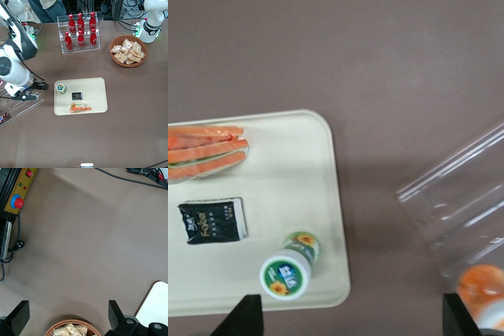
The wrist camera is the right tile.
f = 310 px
sideways + vertical offset from gripper axis to the tray at (275, 175)
Relative to where the gripper currently aims, the tray at (275, 175) lies 120 mm to the left and 42 mm up.
Please say distance from gripper finger tip until the green gum at (287, 271).
Right now, the green gum at (287, 271) is 204 mm from the gripper tips.
Give me the range from the camera to the tray at (275, 175).
The camera sees the tray at (275, 175) at a depth of 399 mm.
